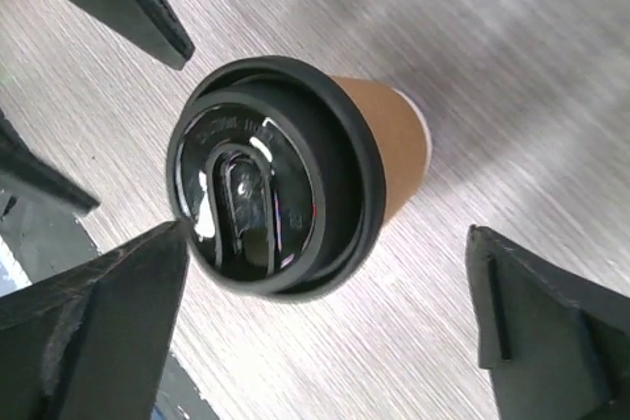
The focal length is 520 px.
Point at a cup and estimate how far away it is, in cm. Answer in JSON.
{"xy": [294, 161], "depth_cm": 16.0}
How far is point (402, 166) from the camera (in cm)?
19.3
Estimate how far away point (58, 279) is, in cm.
9.7
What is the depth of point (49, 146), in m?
0.404
